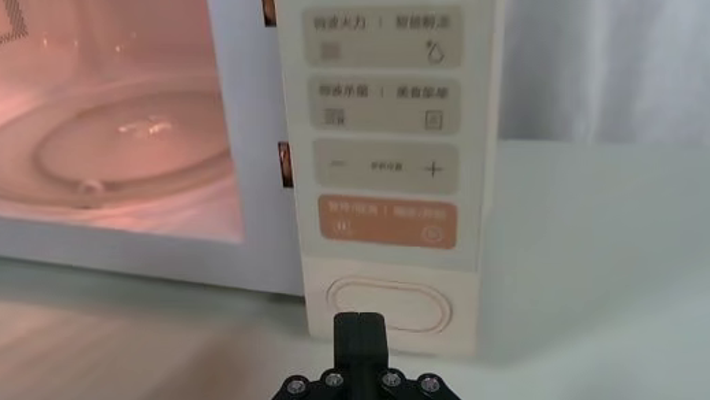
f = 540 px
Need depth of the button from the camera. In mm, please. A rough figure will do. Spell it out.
Two hundred forty-seven millimetres
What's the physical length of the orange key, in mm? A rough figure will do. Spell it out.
Fifty-eight millimetres
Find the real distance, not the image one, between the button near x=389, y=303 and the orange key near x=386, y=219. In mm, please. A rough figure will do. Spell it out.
Forty-six millimetres
